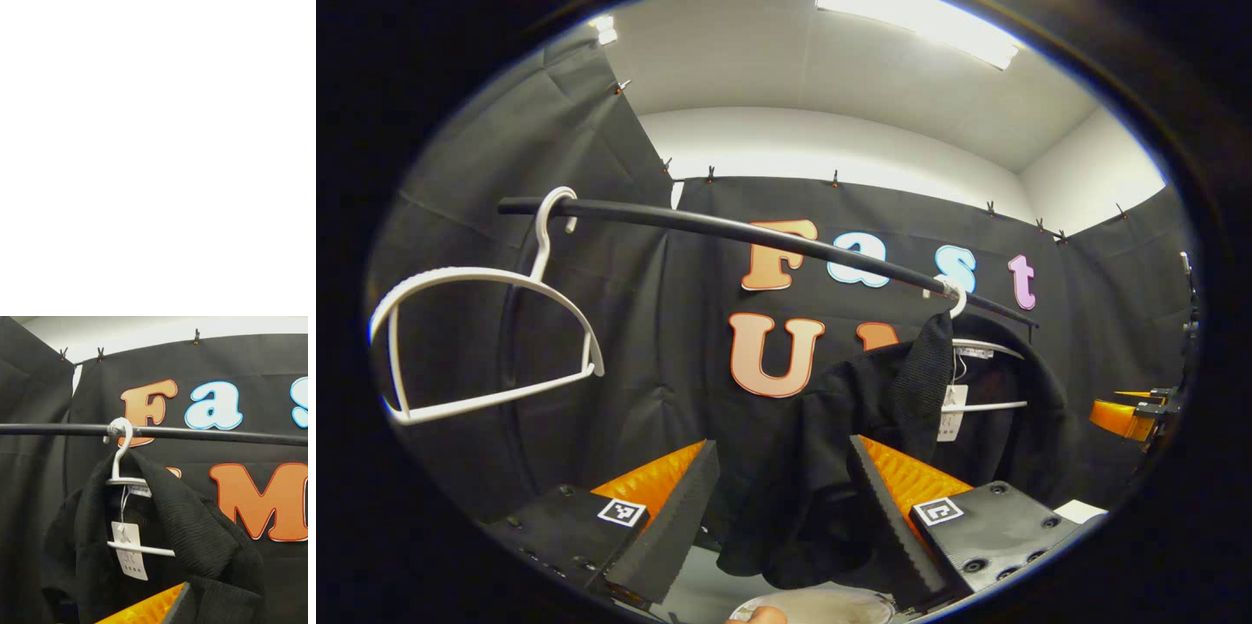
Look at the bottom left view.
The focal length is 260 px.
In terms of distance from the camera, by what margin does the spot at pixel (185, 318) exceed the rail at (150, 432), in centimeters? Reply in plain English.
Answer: Around 99.3 cm deeper.
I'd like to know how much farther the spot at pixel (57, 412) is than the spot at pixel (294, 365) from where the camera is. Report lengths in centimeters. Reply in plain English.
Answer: Approximately 42.0 cm.
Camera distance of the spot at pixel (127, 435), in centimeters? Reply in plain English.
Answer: Approximately 36.6 cm.
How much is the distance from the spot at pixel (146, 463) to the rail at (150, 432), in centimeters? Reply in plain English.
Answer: approx 9.7 cm
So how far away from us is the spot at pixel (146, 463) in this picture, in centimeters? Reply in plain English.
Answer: I'd say 30.4 cm.
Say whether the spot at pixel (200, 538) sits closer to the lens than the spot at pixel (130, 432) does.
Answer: yes
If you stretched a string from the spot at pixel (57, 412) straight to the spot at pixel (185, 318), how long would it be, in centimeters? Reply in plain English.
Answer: Roughly 102.8 cm.
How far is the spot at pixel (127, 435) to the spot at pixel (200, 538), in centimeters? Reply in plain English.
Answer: That's roughly 20.6 cm.
